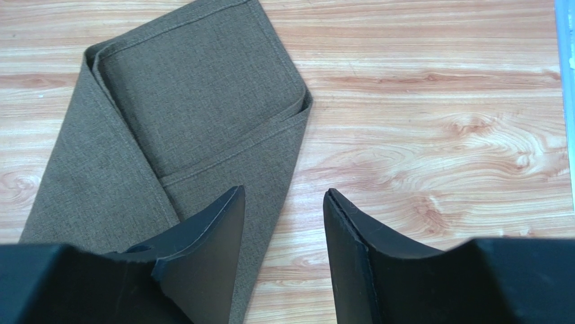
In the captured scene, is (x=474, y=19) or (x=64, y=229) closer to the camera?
(x=64, y=229)

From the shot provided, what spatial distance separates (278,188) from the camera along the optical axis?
0.288 meters

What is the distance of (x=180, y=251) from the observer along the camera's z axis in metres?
0.070

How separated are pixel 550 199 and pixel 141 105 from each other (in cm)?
43.6

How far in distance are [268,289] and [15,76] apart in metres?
0.323

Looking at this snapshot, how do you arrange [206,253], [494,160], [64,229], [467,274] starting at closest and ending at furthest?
[467,274], [206,253], [64,229], [494,160]

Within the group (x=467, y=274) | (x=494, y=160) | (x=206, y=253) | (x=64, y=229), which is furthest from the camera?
(x=494, y=160)

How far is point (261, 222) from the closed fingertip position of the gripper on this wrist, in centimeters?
14.4

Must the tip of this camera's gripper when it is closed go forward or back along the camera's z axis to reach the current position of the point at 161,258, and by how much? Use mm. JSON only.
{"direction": "back", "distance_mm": 92}

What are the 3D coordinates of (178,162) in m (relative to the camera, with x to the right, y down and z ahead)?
(-0.104, 0.001, 0.285)

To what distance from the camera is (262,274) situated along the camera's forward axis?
0.285m

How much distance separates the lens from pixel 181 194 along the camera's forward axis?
0.283 m

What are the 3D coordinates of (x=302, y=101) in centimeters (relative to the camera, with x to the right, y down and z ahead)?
(1.9, -6.0, 29.2)

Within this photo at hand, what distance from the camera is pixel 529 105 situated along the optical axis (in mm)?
310

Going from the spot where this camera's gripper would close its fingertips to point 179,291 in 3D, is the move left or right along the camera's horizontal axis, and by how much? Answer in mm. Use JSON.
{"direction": "left", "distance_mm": 22}

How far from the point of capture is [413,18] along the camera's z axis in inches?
12.08

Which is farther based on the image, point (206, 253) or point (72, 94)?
point (72, 94)

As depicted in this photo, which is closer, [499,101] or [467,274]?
[467,274]

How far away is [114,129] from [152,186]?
67 mm

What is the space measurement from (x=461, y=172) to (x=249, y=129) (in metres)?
0.225

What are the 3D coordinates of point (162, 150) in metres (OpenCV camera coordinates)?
(-0.120, -0.011, 0.284)

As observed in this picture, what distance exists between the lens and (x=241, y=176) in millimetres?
286

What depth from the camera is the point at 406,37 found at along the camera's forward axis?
305 mm

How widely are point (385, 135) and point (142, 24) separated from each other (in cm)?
27.1

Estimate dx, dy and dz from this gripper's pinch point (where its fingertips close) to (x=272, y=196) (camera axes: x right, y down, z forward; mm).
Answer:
(-11, 18, 138)

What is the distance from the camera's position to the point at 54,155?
27.8cm

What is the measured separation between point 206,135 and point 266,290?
6.45 inches
